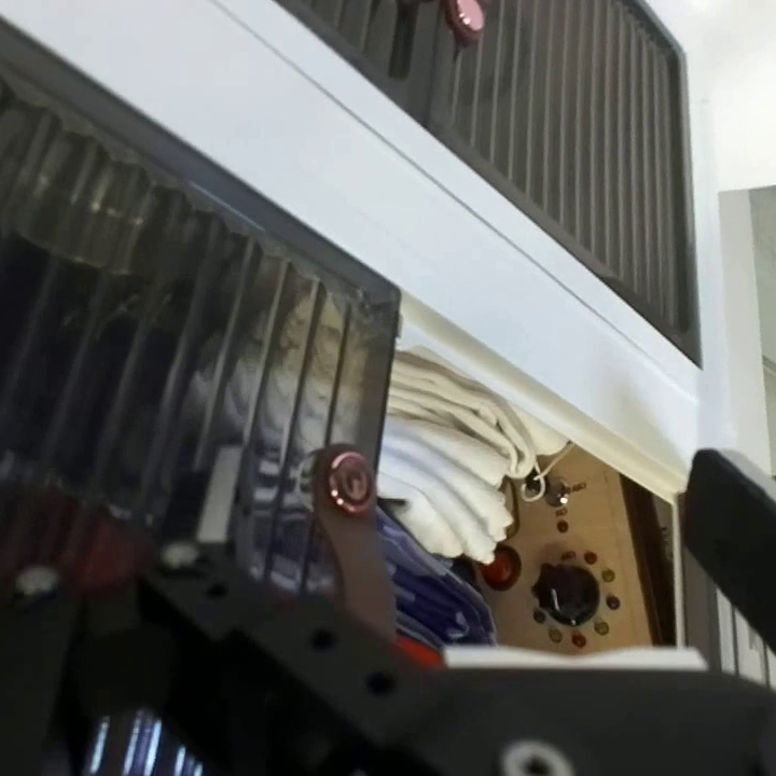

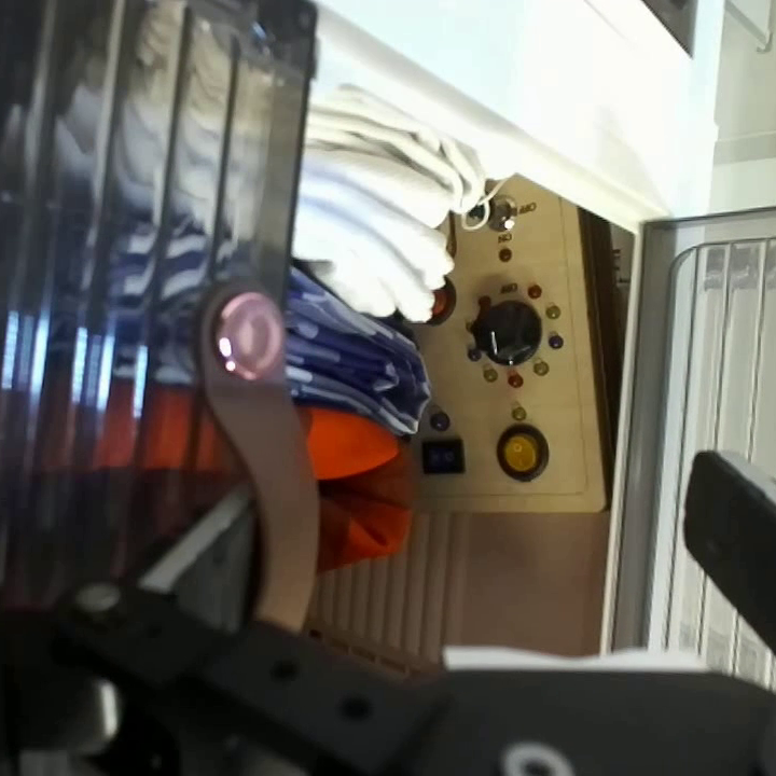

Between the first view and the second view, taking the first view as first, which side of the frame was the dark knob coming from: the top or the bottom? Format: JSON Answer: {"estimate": "the bottom"}
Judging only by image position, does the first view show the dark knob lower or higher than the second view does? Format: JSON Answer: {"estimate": "lower"}
